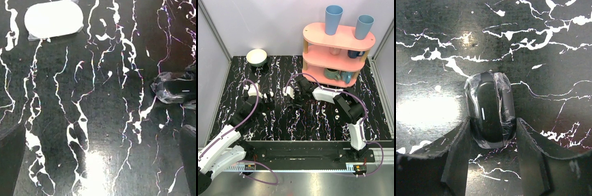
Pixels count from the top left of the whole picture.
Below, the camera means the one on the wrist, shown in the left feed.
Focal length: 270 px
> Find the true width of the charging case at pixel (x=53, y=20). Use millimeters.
40 millimeters
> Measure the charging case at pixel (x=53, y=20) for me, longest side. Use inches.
2.7 inches
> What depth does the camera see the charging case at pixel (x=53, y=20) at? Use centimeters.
30.4 centimeters
